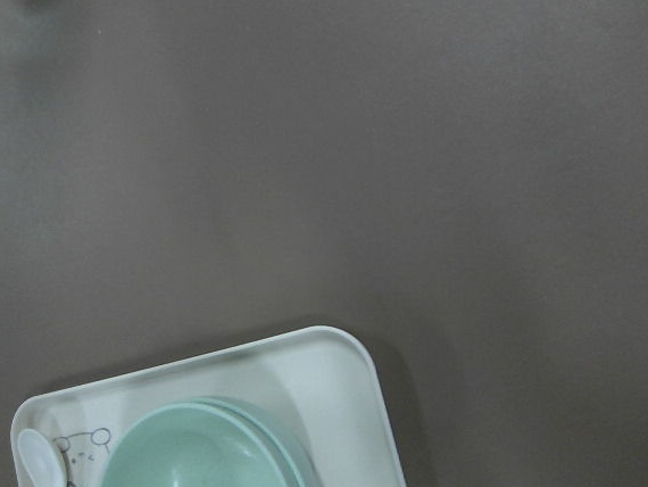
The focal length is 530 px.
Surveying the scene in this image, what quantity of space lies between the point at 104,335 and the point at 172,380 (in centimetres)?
6.9

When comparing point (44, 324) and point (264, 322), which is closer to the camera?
point (264, 322)

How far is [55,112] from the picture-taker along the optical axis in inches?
16.65

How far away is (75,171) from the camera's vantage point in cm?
41.4

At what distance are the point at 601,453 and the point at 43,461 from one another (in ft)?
1.250

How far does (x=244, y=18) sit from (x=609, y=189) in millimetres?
258

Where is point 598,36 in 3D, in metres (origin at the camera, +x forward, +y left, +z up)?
(0.288, -0.152, 0.114)

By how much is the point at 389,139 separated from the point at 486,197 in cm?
6.9

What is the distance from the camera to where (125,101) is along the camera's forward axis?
39.8 centimetres

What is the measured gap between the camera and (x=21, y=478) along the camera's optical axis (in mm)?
409

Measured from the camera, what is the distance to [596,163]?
0.288 metres

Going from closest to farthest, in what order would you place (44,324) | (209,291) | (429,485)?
(429,485) < (209,291) < (44,324)

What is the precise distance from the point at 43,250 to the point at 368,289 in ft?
0.894

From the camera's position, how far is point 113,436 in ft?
1.289

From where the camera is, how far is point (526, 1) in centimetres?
30.1

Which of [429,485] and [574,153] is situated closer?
[574,153]

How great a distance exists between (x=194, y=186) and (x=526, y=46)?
0.234 meters

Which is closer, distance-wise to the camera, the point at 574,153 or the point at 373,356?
the point at 574,153

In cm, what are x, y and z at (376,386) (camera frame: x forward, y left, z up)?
(31.6, -3.2, -8.5)

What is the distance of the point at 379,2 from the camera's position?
1.087 ft

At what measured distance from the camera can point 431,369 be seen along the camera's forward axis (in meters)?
0.315

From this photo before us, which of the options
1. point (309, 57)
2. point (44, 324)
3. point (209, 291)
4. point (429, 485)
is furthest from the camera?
point (44, 324)

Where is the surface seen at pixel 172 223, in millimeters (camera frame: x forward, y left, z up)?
(381, 110, 14)
